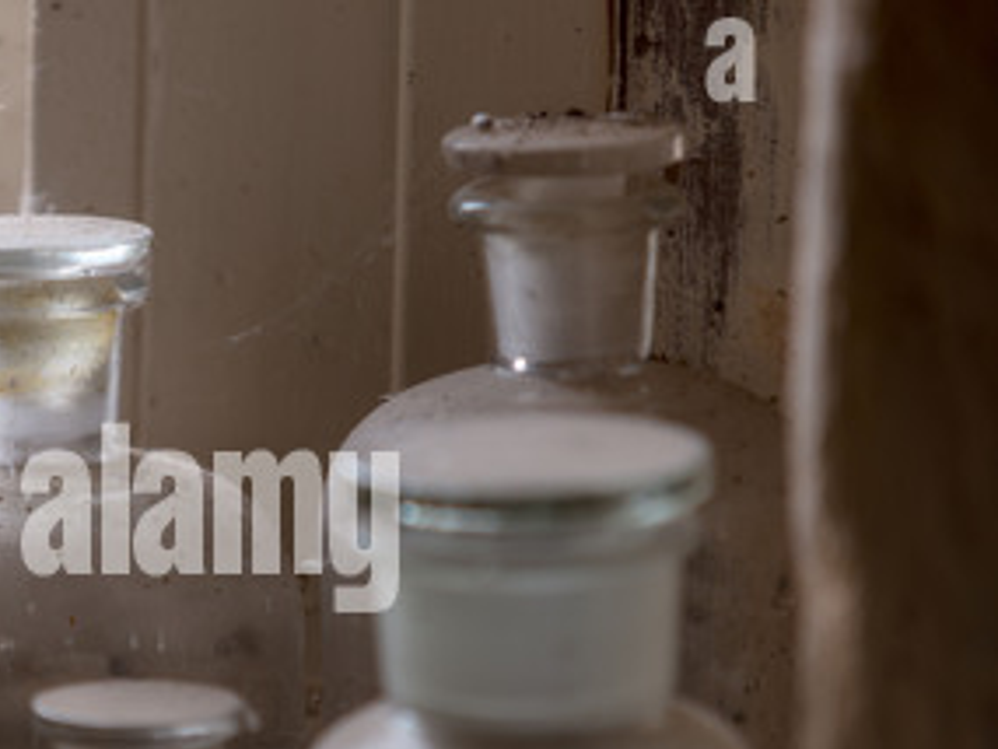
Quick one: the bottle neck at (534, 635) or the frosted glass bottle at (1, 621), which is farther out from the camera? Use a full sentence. Checking the frosted glass bottle at (1, 621) against the bottle neck at (534, 635), the farther from the camera turns out to be the frosted glass bottle.
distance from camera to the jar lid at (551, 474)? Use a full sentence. Relative to the camera, the jar lid at (551, 474) sits at a depth of 690 millimetres.
